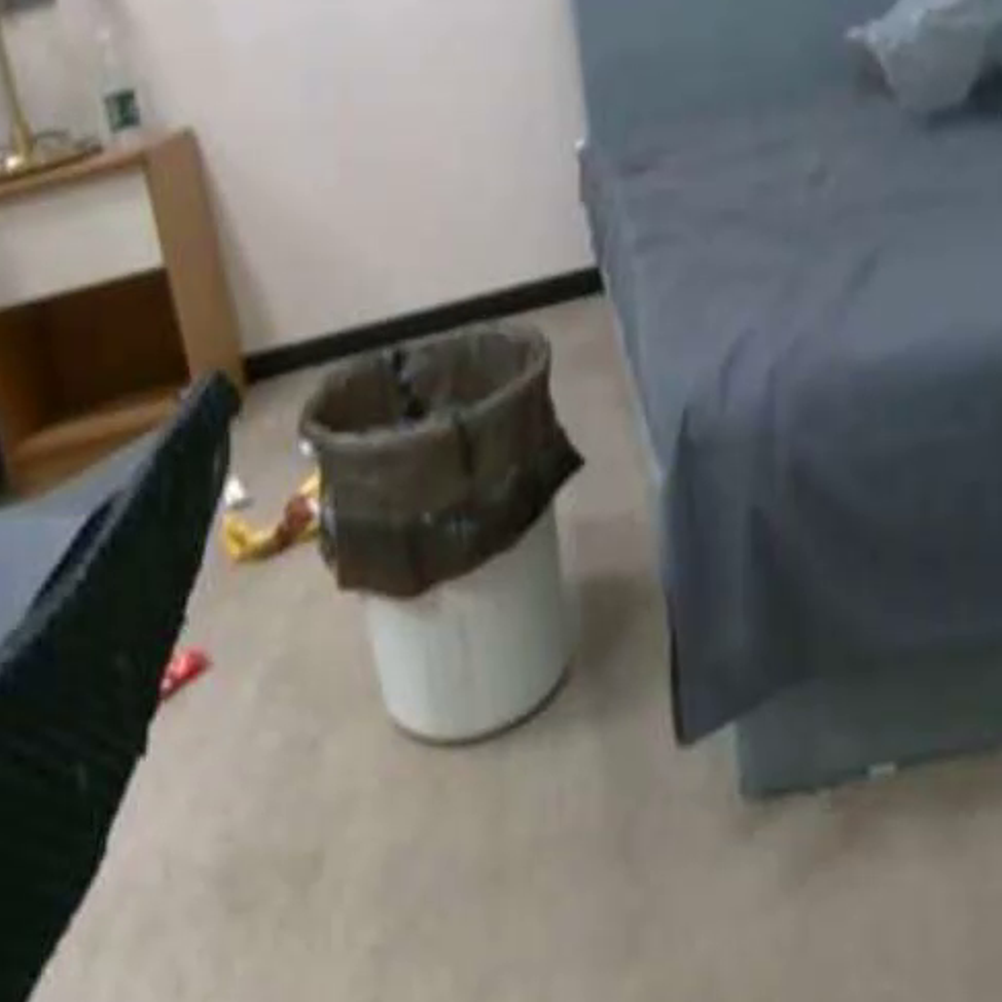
(1) Width across the trash can @ <437, 441>, please. (in cm) Answer in JSON.
Solution: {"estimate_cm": 21.5}
(2) Estimate how far from the lens the trash can @ <437, 441> is. (in cm) Answer in JSON.
Solution: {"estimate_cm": 88.4}
